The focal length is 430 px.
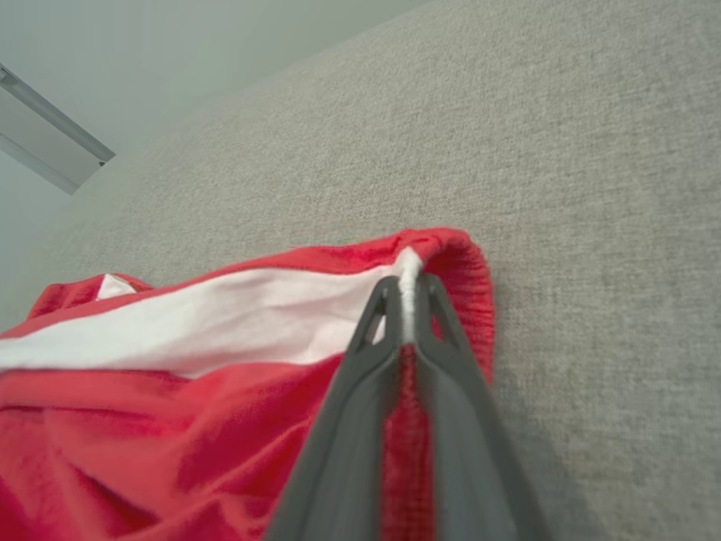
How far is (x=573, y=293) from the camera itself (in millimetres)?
105

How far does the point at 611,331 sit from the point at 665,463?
0.029 metres

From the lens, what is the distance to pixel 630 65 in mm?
134

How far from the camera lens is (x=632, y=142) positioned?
0.118 metres

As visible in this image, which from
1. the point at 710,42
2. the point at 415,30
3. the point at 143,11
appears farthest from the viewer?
the point at 143,11

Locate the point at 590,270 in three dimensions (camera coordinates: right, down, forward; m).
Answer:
(0.059, 0.000, 0.106)

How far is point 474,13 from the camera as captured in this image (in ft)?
0.726

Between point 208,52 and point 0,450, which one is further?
point 208,52

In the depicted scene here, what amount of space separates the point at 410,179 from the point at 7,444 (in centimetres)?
16.1

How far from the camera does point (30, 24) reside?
29.18 inches

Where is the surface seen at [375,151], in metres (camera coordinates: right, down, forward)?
(0.007, -0.052, 0.188)

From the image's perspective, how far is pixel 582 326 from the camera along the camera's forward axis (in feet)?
0.329

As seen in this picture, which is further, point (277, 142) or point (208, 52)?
point (208, 52)

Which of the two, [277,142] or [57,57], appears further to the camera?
[57,57]

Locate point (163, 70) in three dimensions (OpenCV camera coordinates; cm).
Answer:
(-35.4, -35.8, 77.4)

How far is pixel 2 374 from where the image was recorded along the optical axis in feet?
0.480

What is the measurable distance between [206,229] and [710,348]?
0.222 m

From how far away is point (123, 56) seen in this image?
763 millimetres

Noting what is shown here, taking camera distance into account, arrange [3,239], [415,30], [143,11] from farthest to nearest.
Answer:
[3,239] → [143,11] → [415,30]

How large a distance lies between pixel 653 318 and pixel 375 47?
0.768 feet

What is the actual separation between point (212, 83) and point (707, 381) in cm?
84.6

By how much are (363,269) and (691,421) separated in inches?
3.18

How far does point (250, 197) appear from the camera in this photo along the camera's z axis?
0.756 feet
